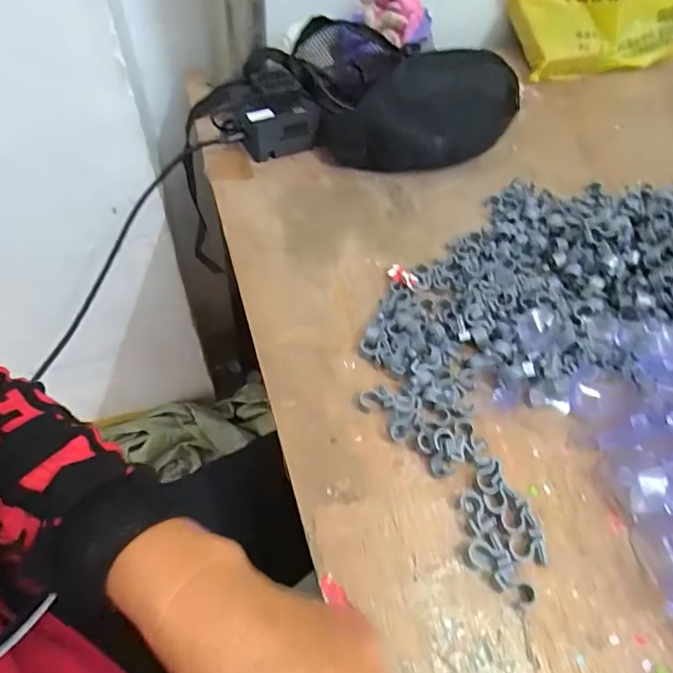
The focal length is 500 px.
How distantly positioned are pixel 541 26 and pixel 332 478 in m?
0.655

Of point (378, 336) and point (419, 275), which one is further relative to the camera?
point (419, 275)

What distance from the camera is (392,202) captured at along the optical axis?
501 millimetres

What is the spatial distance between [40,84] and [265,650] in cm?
54.2

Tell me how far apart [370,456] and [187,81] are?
52.8 centimetres

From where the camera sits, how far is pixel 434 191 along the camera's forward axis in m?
0.514

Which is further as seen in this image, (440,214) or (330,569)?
(440,214)

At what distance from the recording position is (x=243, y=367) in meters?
1.241

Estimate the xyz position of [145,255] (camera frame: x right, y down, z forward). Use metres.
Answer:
(-0.254, -0.108, 0.659)

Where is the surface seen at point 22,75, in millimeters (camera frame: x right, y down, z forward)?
(-303, -253, 479)

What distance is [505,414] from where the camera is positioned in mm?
367

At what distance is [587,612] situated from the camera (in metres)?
0.296

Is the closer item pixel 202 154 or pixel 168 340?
pixel 202 154

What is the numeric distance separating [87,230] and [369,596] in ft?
1.875

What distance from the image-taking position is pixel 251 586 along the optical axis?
225 millimetres

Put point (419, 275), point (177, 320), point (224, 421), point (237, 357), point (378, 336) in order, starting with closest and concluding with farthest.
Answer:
point (378, 336)
point (419, 275)
point (177, 320)
point (224, 421)
point (237, 357)

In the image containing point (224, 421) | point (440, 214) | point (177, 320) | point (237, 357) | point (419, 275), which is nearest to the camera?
point (419, 275)

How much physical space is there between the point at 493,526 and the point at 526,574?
31mm

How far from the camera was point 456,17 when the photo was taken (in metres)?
1.036

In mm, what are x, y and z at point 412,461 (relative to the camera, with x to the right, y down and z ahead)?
(51, 85, 335)

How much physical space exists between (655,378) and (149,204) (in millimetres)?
550

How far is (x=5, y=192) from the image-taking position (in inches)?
23.12

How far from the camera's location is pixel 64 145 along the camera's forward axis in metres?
0.550
